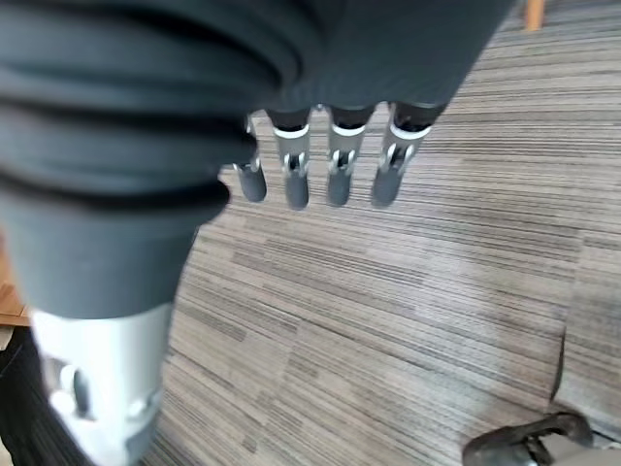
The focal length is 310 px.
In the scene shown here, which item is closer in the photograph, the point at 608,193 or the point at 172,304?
the point at 172,304

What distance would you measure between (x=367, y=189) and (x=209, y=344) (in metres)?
0.506

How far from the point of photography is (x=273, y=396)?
0.615 metres

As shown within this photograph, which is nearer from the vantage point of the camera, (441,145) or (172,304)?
(172,304)

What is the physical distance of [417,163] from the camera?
1.968ft

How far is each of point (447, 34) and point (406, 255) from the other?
0.530 m

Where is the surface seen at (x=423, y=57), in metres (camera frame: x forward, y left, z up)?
(0.071, -0.030, 0.045)

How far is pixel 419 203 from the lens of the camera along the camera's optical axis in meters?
0.578

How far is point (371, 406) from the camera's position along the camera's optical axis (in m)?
0.527

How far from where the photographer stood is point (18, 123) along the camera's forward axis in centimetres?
4.7

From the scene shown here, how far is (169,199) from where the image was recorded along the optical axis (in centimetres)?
6.0

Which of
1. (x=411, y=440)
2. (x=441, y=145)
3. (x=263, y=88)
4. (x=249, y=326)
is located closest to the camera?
(x=263, y=88)

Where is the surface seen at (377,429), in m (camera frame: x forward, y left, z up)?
(0.512, -0.136, -0.299)

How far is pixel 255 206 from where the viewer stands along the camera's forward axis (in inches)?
30.55

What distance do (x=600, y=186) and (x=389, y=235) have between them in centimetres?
31.7

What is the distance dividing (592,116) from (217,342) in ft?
2.698

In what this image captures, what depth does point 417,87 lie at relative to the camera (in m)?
0.082

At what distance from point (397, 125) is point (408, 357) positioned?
1.587 ft

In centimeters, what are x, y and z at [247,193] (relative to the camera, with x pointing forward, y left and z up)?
(18.7, 3.0, 3.5)

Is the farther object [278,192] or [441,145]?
[278,192]

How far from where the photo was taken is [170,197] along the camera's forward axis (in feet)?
0.198

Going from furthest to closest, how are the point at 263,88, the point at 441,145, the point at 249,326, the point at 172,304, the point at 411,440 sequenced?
the point at 249,326
the point at 441,145
the point at 411,440
the point at 172,304
the point at 263,88

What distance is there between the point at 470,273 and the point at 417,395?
0.716 feet
